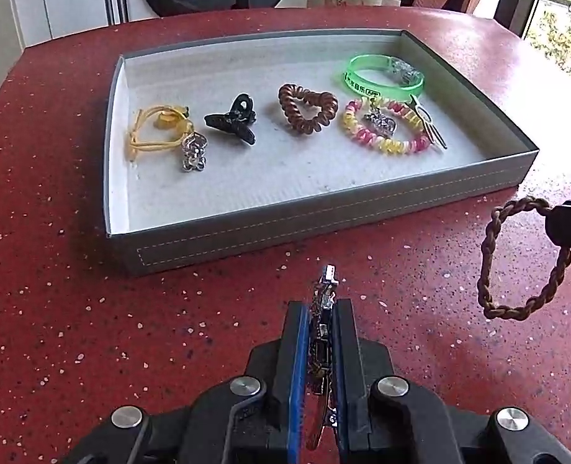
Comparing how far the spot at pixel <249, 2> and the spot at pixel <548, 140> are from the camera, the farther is the spot at pixel <249, 2>.
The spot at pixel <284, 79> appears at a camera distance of 32.8 cm.
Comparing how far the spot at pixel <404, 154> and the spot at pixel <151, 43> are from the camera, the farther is the spot at pixel <151, 43>.
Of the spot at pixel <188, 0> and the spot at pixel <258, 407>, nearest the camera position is the spot at pixel <258, 407>.
